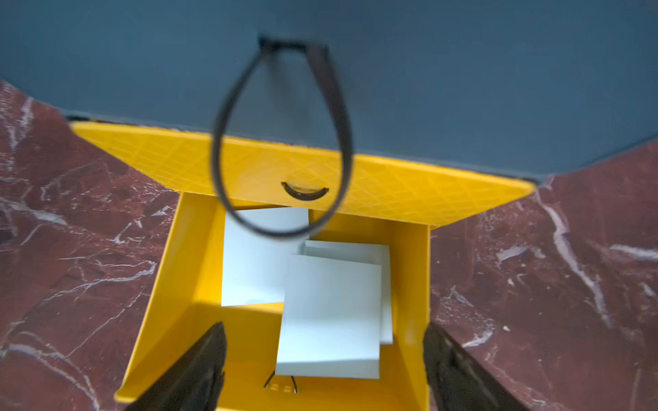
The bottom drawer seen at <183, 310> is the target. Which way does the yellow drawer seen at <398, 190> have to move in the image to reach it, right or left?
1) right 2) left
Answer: 2
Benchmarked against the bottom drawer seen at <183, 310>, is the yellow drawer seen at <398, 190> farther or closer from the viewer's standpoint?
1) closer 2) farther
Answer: 1
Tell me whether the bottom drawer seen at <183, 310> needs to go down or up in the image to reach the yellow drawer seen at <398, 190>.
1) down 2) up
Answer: 2
